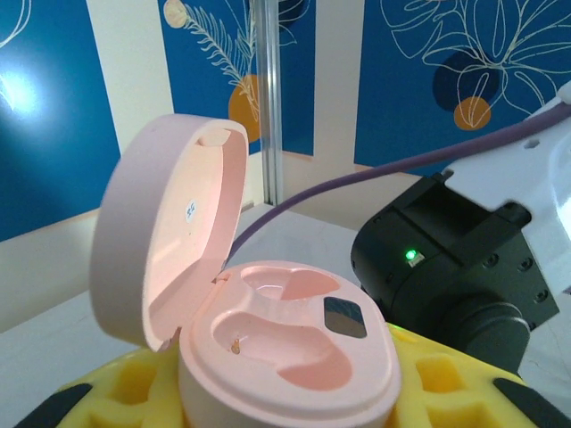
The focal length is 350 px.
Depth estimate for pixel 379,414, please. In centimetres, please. 5.3 centimetres
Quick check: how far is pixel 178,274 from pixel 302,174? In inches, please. 33.3 inches
